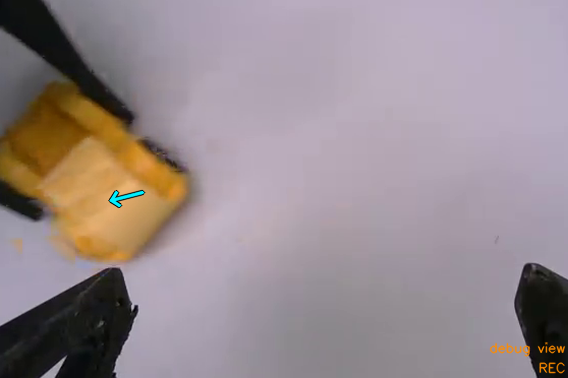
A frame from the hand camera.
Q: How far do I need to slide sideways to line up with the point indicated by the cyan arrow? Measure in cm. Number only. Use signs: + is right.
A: -9.9
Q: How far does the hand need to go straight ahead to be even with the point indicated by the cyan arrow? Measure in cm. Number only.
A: 8.5
